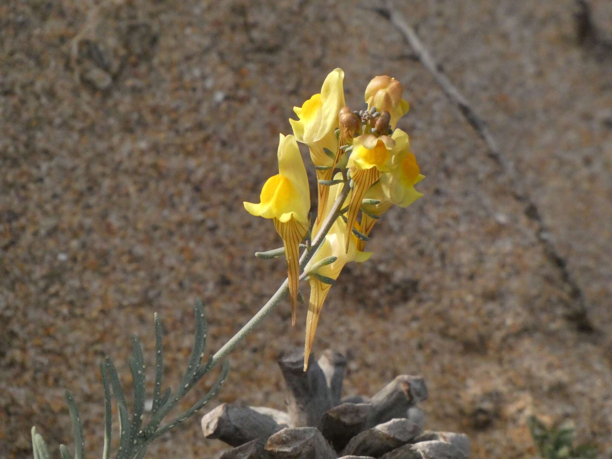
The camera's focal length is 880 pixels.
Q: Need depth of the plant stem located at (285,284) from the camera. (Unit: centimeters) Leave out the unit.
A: 14.7
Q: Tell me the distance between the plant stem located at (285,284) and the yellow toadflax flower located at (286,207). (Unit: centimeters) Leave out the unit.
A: 1.3
